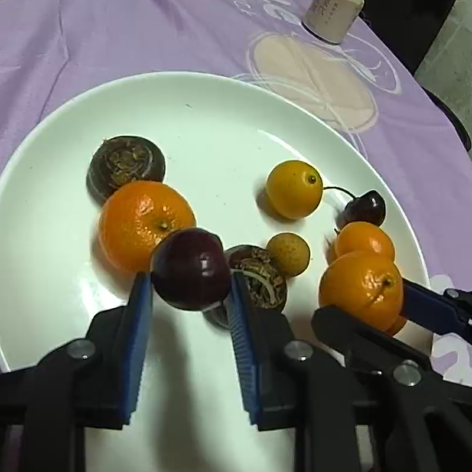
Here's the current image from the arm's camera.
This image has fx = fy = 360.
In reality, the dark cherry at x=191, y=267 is 0.025 m wide.
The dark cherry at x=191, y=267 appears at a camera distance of 0.110 m.
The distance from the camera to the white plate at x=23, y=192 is 0.158 m.
